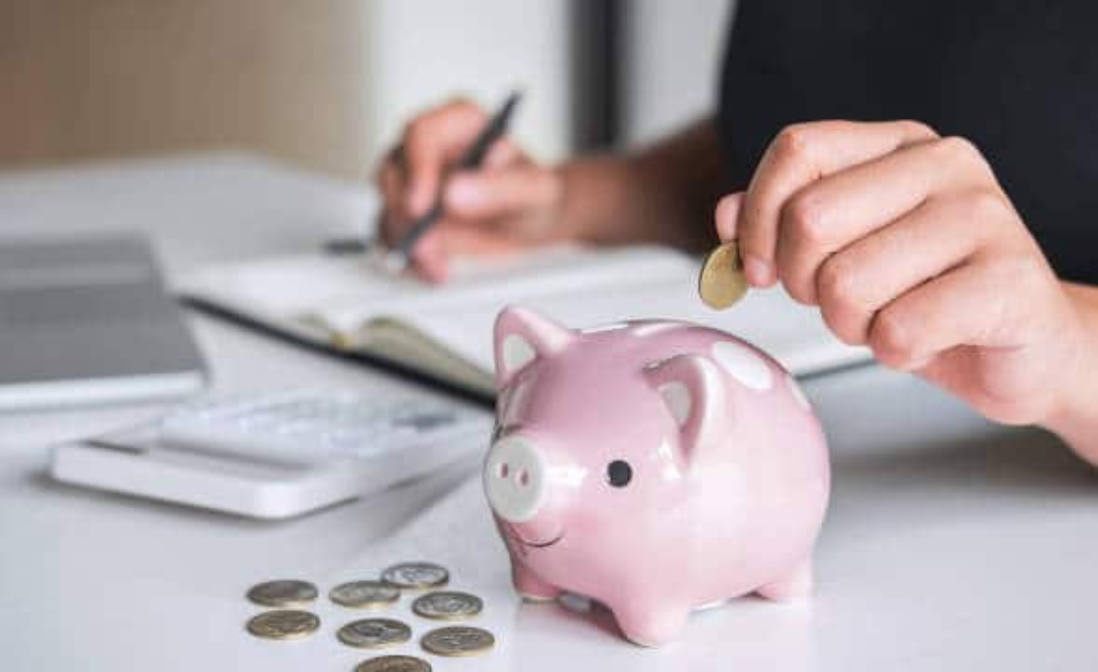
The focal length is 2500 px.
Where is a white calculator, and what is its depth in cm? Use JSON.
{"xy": [279, 448], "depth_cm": 99.4}
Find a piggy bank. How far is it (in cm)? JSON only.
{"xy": [650, 469], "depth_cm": 84.7}
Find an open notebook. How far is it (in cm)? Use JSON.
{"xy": [492, 286], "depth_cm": 123.1}
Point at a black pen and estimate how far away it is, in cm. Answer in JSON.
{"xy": [436, 210], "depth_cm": 132.6}
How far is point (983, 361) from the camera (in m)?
0.887
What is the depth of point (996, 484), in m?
0.989
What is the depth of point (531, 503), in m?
0.846
